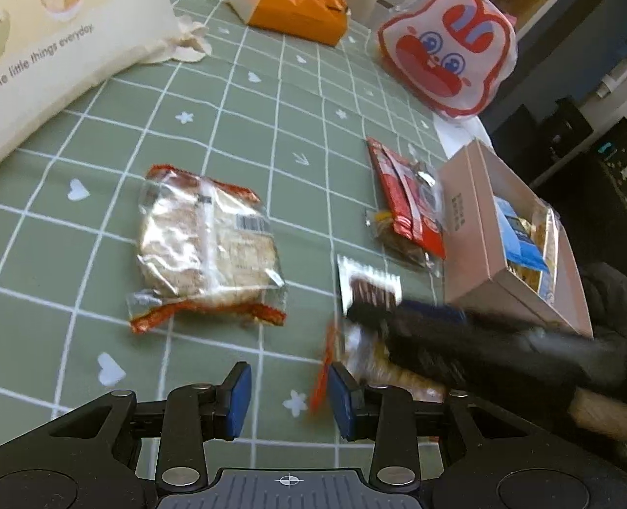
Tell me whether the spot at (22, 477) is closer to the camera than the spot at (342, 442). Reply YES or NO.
YES

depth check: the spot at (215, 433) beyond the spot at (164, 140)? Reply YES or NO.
NO

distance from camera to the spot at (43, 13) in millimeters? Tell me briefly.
About 141 millimeters from the camera.

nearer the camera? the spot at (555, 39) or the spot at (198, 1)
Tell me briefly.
The spot at (198, 1), I think.

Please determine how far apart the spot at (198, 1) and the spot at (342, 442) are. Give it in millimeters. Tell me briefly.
Just about 514 millimeters.

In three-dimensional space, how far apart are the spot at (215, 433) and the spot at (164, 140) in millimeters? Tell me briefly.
That's roughly 210 millimeters.

